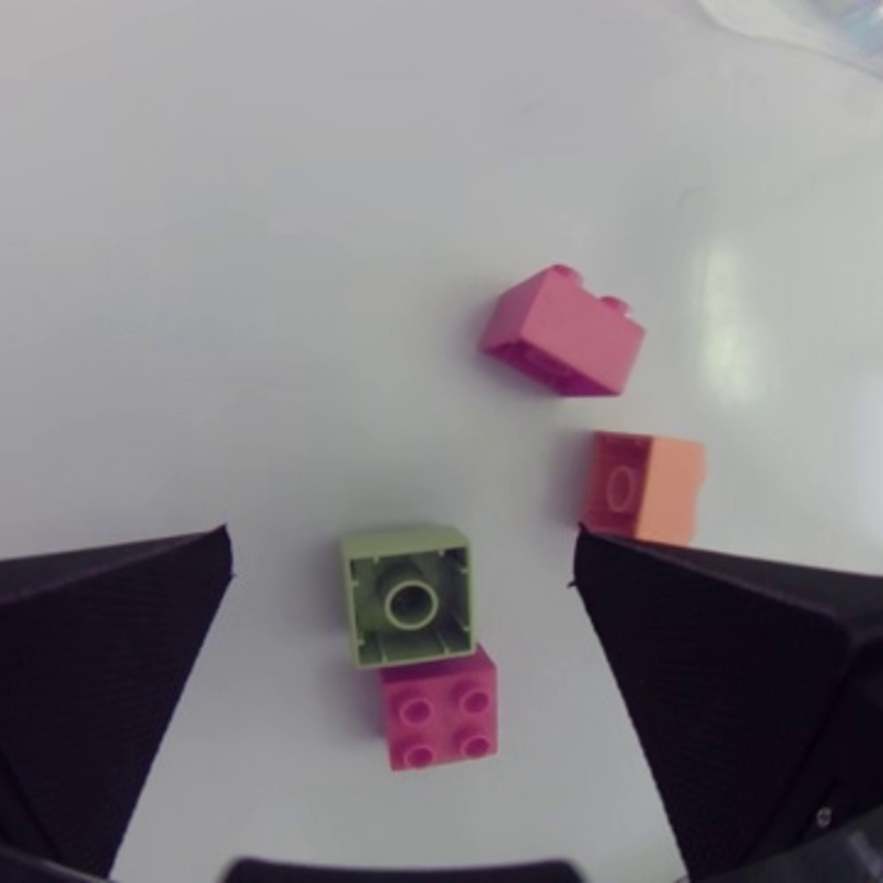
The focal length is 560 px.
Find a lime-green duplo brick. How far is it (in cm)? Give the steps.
Position in the image: (405, 565)
Endpoints: (347, 602), (469, 591)
Apparent size = √((469 - 347)² + (602 - 591)²) = 122 px
True size ≈ 3.1 cm
Distance = focal length × true size / apparent size = 560 × 3.1 / 122 = 14.2 cm
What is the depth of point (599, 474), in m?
0.156
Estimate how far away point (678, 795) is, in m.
0.061
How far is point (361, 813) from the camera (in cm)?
15.1
